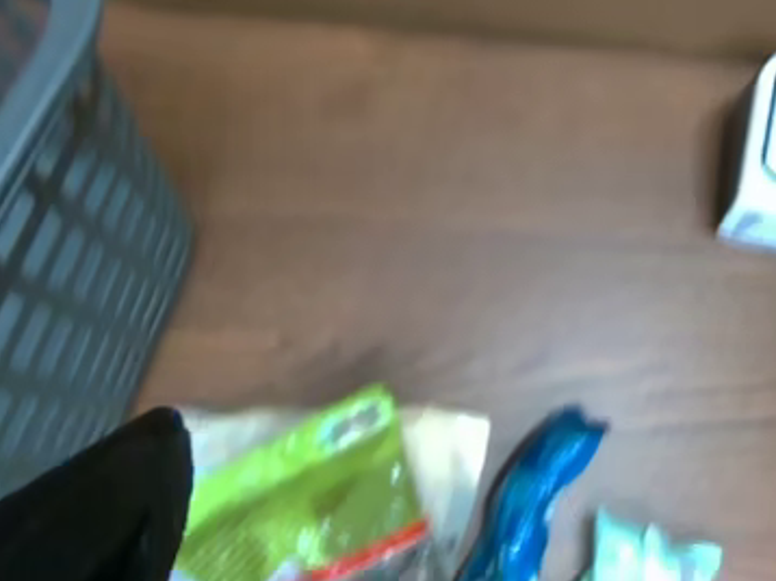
Q: How far is it, along the gripper's heading, from the fingertips to the green snack bag at (304, 512)?
A: About 198 millimetres.
Q: In the wrist view, how should the gripper be shifted to sit in line with the green snack bag at (304, 512)?
A: Left: 100 millimetres, down: 250 millimetres.
